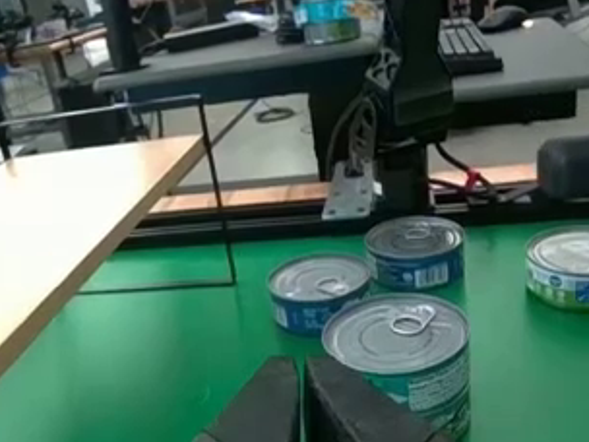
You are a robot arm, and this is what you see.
- nearest to cam (the point at <2, 435>|the point at <382, 80>): The point at <2, 435>.
- the point at <481, 429> range from camera: 37.7 cm.
- camera-to-point at <396, 94> distance: 58.6 cm.
- the point at <425, 276> depth value: 53.6 cm.
- the point at <0, 200> depth estimate: 45.6 cm.
- dist the point at <382, 80> to the point at <2, 435>: 44.2 cm.
